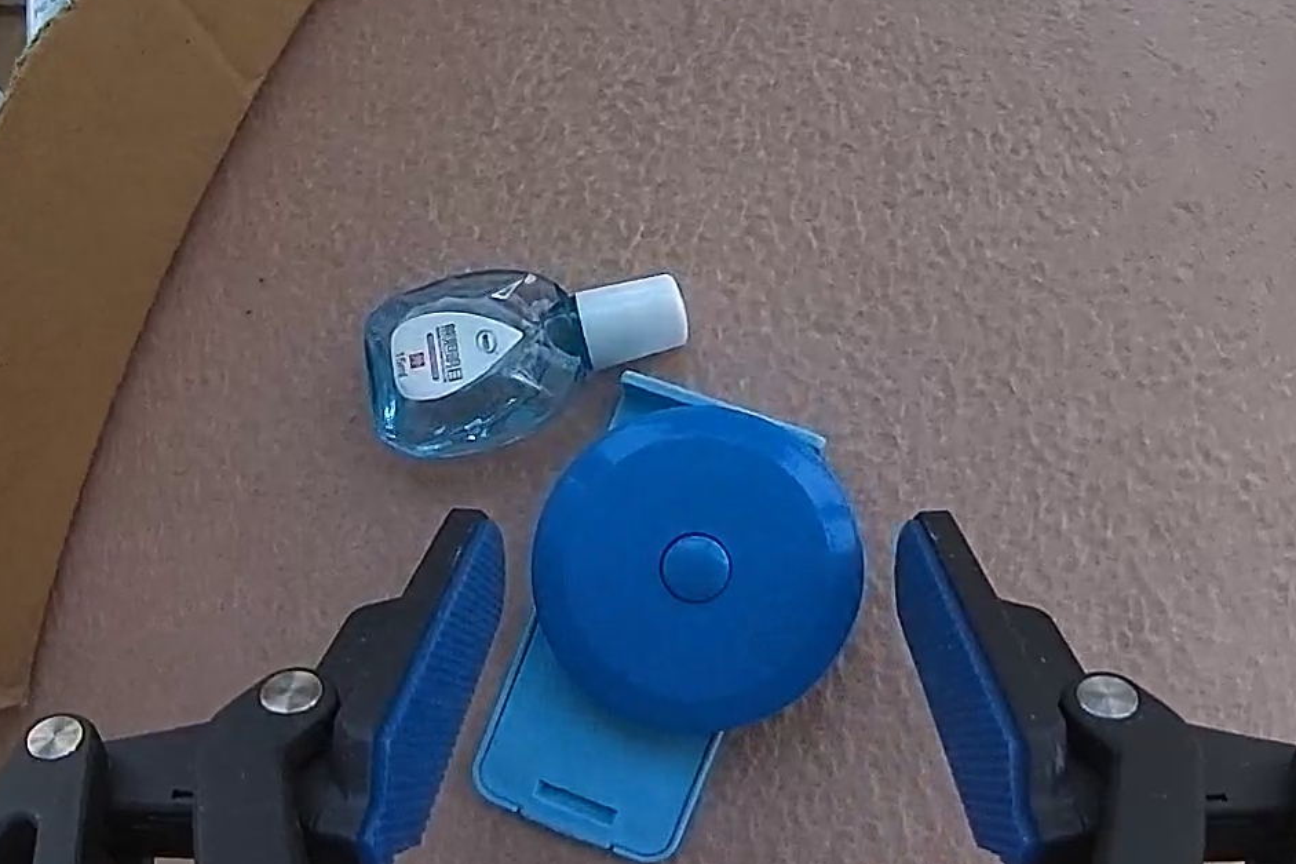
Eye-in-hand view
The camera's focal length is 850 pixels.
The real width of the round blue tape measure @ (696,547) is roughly 4.9 centimetres.
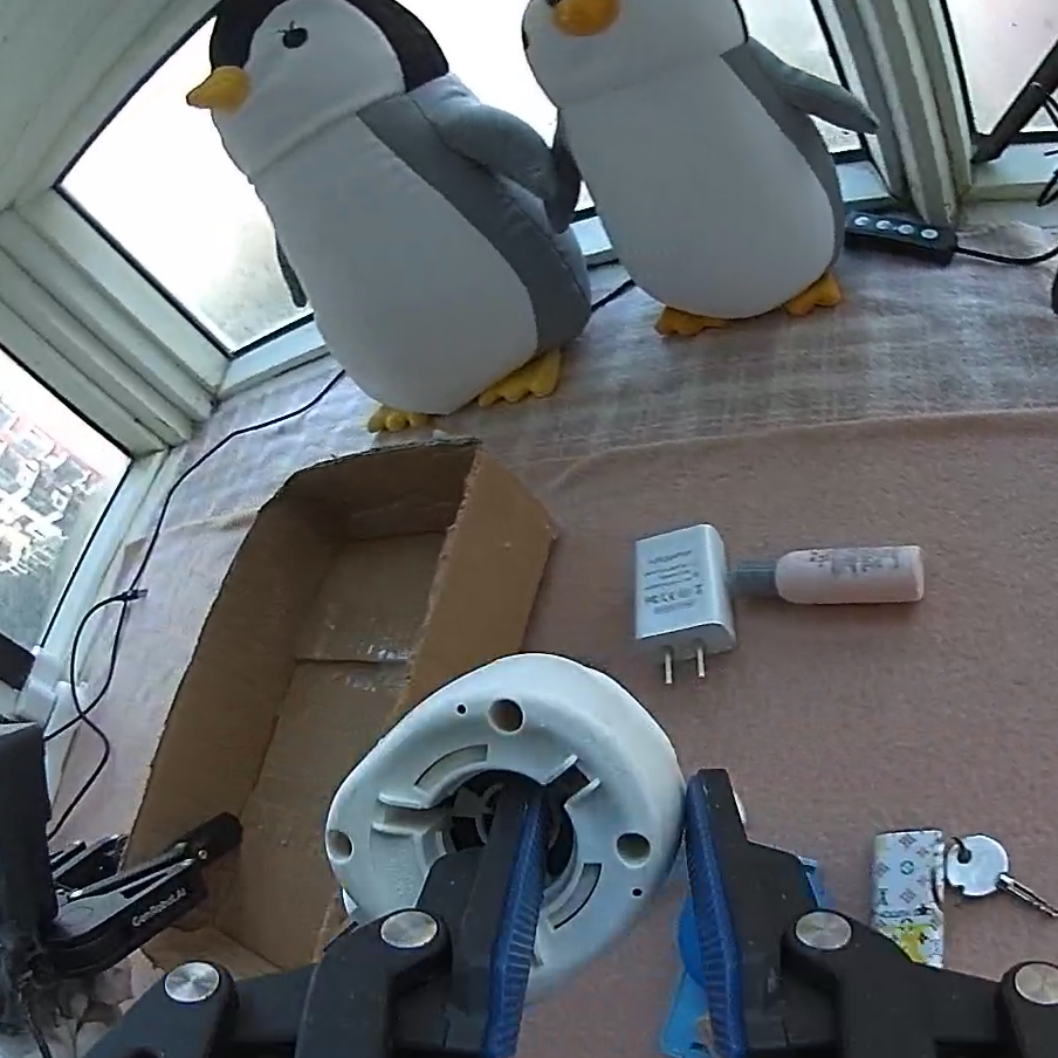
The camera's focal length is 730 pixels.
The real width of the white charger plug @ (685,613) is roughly 3.7 centimetres.
